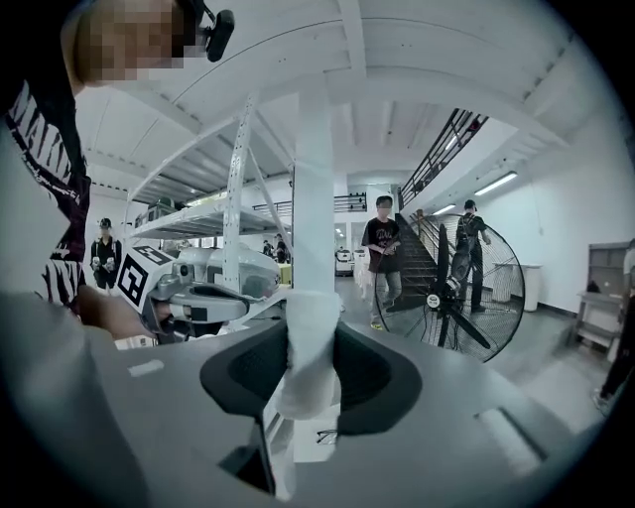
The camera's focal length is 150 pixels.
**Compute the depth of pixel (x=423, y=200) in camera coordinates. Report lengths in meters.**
3.51

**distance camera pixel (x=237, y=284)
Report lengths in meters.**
0.47

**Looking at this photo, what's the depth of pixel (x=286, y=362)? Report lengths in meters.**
0.09

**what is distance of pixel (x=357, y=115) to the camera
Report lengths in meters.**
3.75

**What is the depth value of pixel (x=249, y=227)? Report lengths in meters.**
1.09

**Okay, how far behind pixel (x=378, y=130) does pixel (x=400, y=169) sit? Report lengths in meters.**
0.86

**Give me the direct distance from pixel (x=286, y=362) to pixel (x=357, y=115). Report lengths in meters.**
5.90

